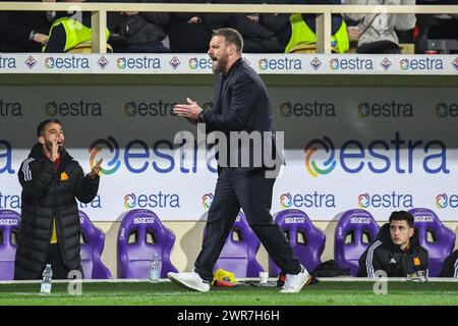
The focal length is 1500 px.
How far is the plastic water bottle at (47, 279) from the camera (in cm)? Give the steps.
Edge pixels: (48, 263), (45, 294)
Actual size ≈ 23.4 cm
Apparent size = √((48 - 45)² + (294 - 263)²) = 31 px
Depth = focal length × actual size / apparent size = 1500 × 23.4 / 31 = 1132.3 cm
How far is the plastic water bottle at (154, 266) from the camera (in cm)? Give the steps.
Edge pixels: (154, 253), (154, 282)
Actual size ≈ 27.3 cm
Apparent size = 282 - 253 = 29 px
Depth = focal length × actual size / apparent size = 1500 × 27.3 / 29 = 1412.1 cm
